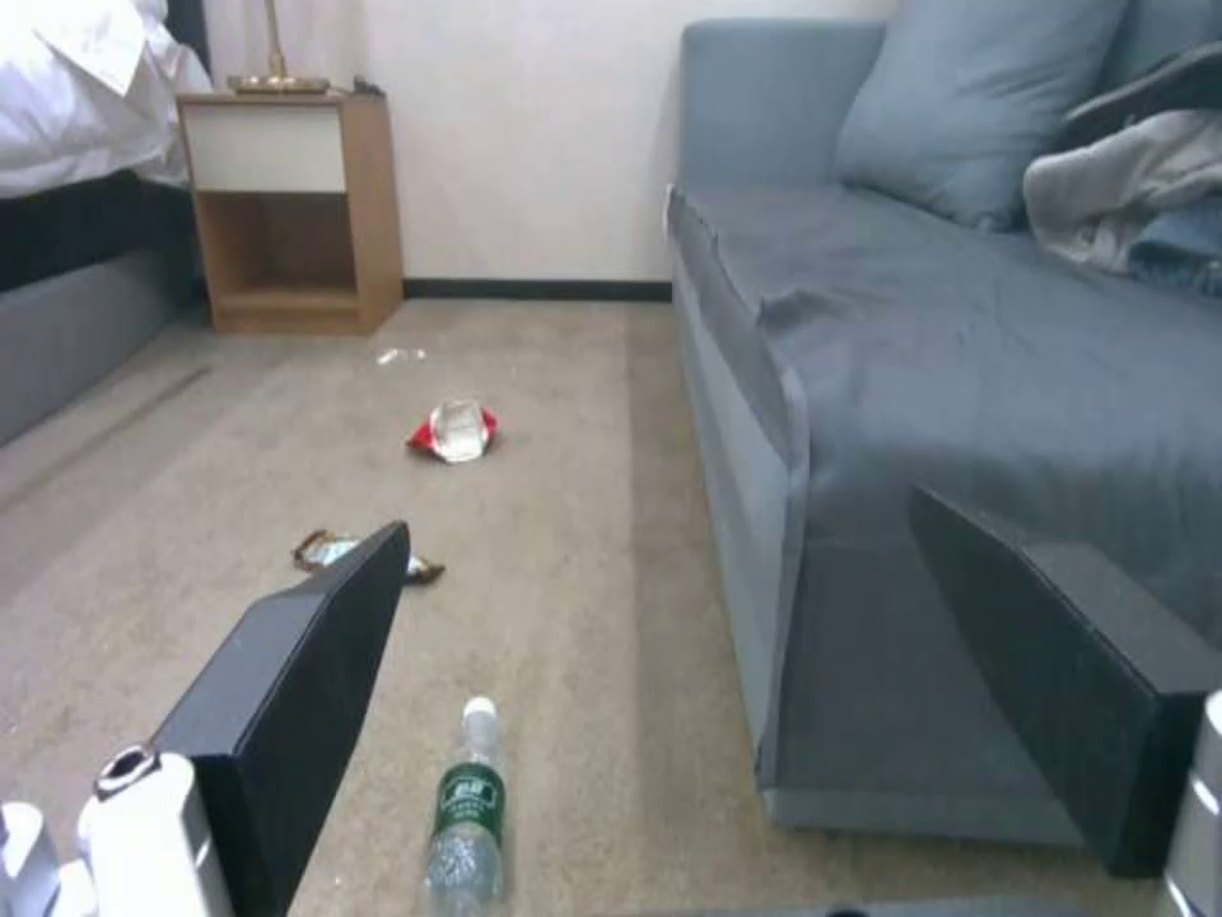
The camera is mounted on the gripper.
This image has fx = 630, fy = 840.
How wide is the red-white wrapper, for grasping purposes? Give it in millimeters. Roughly is fine. Answer in a sentence.
Answer:
Edge to edge, the red-white wrapper spans 111 millimetres.
Range to the green label? Give it in millimeters. Roughly is fine. Answer in a sentence.
Answer:
The picture puts the green label at a depth of 480 millimetres.
